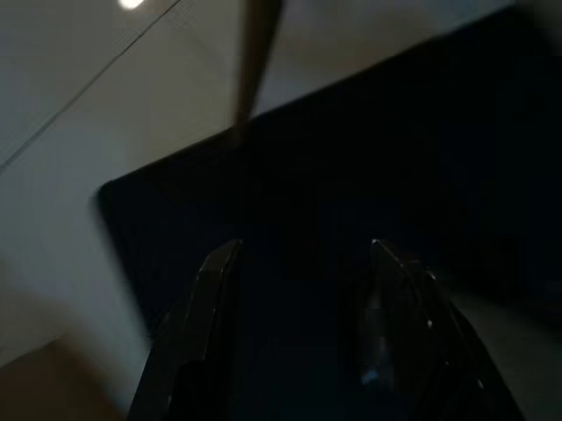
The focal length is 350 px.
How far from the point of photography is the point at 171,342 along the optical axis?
7.0 centimetres

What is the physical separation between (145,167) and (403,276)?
62.4cm

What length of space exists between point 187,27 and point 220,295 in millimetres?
724

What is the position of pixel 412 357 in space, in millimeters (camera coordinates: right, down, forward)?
(30, 33, 81)

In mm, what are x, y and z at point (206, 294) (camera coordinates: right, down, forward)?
(-17, 18, 80)

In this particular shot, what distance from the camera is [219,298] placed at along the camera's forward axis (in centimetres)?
7.9

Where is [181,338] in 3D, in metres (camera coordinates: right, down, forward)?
(-0.021, 0.025, 0.070)

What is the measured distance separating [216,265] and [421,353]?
5.2 centimetres

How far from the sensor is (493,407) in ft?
0.203

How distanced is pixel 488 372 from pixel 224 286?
0.057 m

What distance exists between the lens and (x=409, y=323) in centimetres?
8.3

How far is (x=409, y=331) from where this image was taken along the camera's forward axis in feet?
0.272

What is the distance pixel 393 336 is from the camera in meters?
0.093

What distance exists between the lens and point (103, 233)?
627 millimetres

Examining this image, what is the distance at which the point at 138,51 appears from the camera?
67.6 centimetres

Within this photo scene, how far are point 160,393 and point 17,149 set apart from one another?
79.5 centimetres

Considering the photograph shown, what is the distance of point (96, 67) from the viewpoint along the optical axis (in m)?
0.679

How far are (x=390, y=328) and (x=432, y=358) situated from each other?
0.023m
